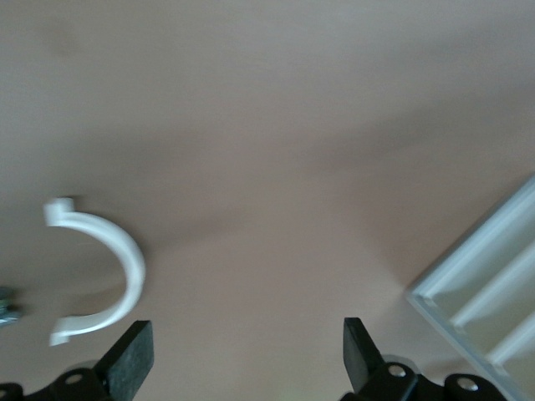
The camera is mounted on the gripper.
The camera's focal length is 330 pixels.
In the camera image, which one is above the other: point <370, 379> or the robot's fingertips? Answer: the robot's fingertips
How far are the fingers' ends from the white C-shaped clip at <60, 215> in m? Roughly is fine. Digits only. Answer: 0.30
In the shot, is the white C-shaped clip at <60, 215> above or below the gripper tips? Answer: above
